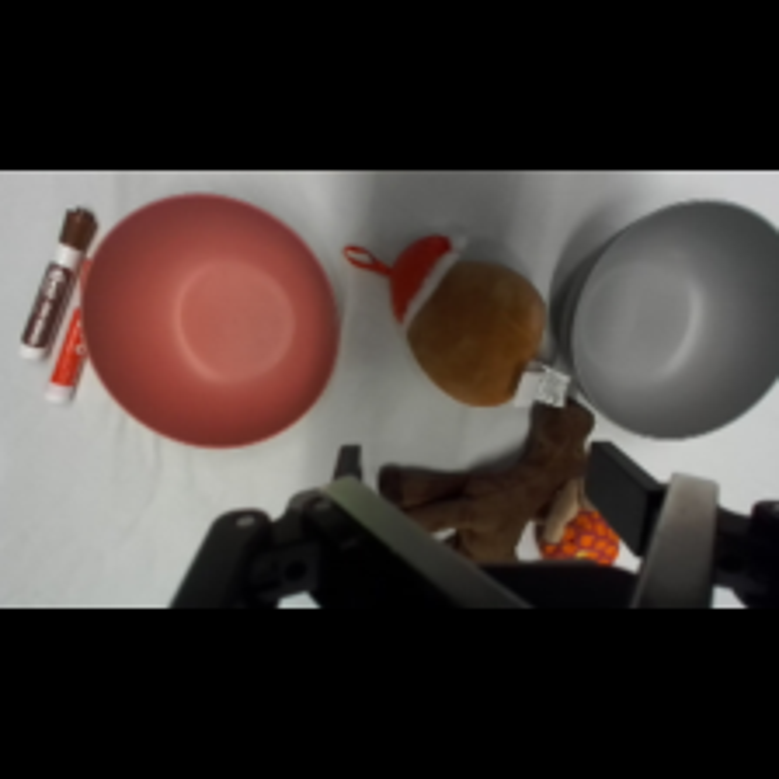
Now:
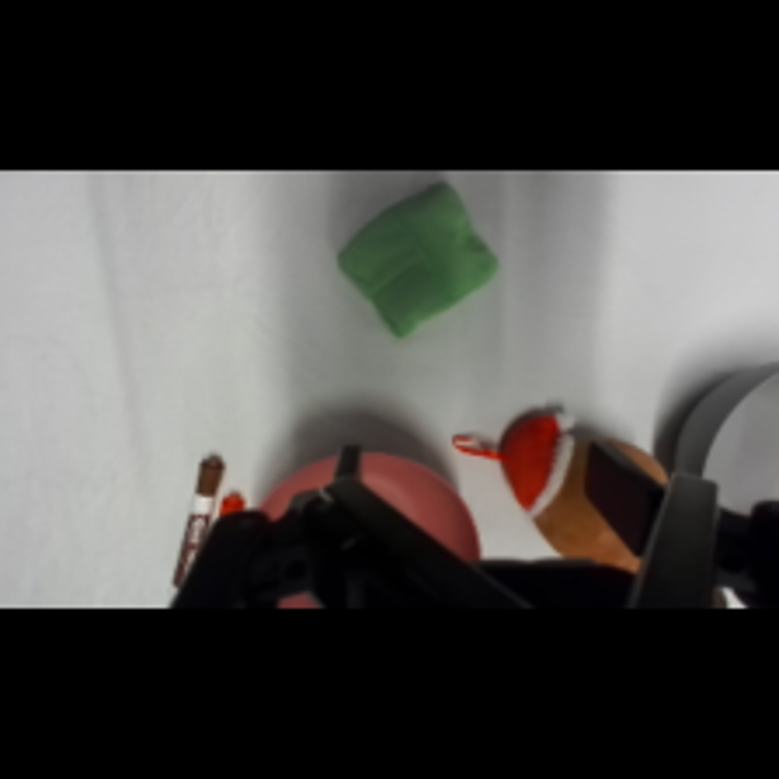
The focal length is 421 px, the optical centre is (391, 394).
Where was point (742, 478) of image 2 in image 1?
[630, 356]
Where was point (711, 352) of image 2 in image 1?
[620, 213]
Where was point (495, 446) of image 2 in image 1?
[388, 264]
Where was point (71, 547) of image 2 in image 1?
out of view
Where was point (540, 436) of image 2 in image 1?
[429, 250]
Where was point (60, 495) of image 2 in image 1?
out of view
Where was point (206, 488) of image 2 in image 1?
[72, 239]
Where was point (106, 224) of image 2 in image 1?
out of view
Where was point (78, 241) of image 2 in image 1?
out of view
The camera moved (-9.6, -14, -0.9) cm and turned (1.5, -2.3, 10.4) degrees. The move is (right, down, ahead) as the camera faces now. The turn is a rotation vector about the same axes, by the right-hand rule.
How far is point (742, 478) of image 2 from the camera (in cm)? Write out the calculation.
Match in image 1: (630, 356)
Lens distortion: small
Without the rotation = (630, 356) rotated by (-1.5, 2.3, -10.4) degrees = (642, 321)
Parallax in y = 321 − 478 = -157 px
Pixels from centre = 321 − 394 = -73 px
Depth = (focal length × move down − pixels from centre × move ahead) / parallax = (421 × (-14) − (-73) × (-0.9)) / (-157) = (-5894 − 65.7) / (-157) = -5959.7 / (-157) = 38.0 cm
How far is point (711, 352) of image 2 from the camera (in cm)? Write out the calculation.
Match in image 1: (620, 213)
Lens distortion: small
Without the rotation = (620, 213) rotated by (-1.5, 2.3, -10.4) degrees = (603, 182)
Parallax in y = 182 − 352 = -170 px
Pixels from centre = 182 − 394 = -212 px
Depth = (focal length × move down − pixels from centre × move ahead) / parallax = (421 × (-14) − (-212) × (-0.9)) / (-170) = (-5894 − 190.8) / (-170) = -6084.8 / (-170) = 35.8 cm
